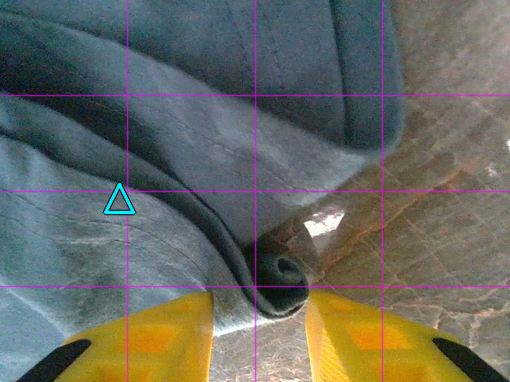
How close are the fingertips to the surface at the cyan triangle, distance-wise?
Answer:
Approximately 5.2cm.
